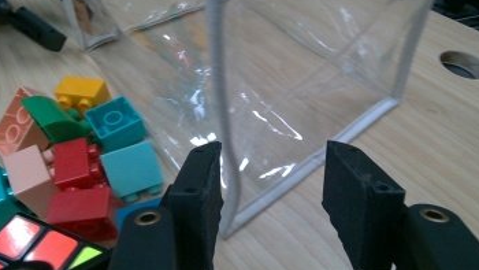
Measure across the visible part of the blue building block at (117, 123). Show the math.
True size: about 3.1 cm
Edges: (95, 133), (139, 115)
Size in pixels = sqrt((139 - 95)^2 + (133 - 115)^2) = 48 px
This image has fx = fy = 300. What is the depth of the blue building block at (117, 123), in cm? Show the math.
Distance = focal length * true size / size in pixels = 300 * 3.1 / 48 = 19.4 cm
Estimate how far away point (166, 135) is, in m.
0.236
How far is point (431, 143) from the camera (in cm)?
24.4
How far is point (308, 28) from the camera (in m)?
0.346
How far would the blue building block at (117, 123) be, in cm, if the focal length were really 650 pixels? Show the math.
Distance = focal length * true size / size in pixels = 650 * 3.1 / 48 = 42.0 cm
